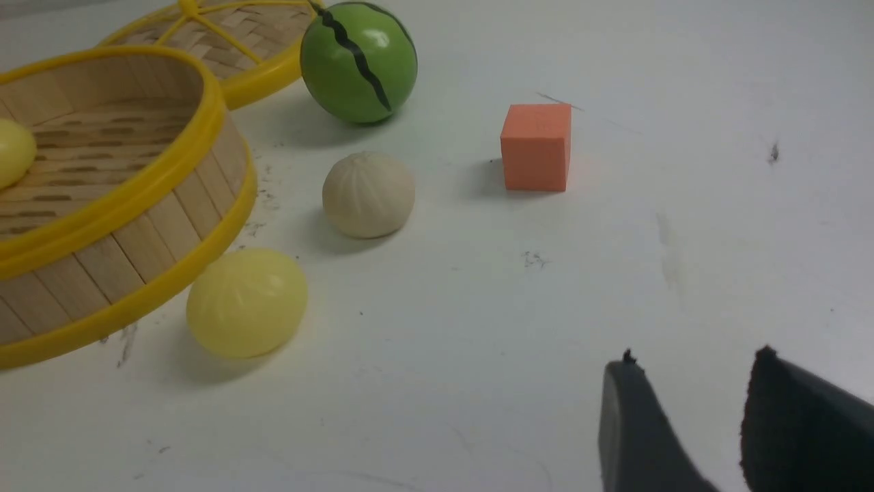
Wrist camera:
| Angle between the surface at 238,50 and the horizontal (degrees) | 14 |
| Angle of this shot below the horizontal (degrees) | 42 |
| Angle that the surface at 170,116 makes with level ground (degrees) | 7 |
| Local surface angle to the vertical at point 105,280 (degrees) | 2 |
